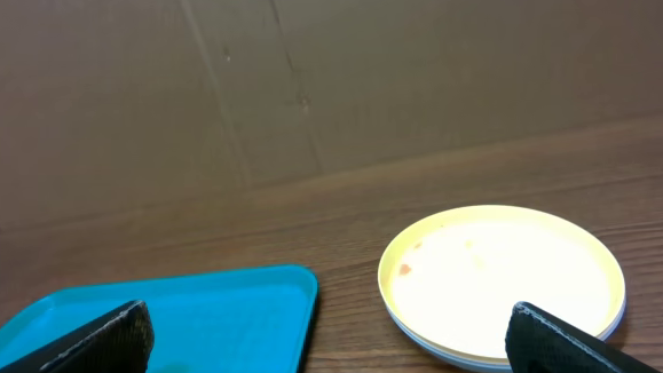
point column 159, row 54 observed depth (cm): 60.8
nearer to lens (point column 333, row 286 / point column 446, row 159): point column 333, row 286
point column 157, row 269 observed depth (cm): 51.4
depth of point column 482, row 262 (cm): 34.3
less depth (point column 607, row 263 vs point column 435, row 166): point column 607, row 263
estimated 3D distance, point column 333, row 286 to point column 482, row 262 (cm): 14.6
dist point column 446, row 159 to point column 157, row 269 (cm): 45.0
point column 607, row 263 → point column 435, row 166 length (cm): 29.1
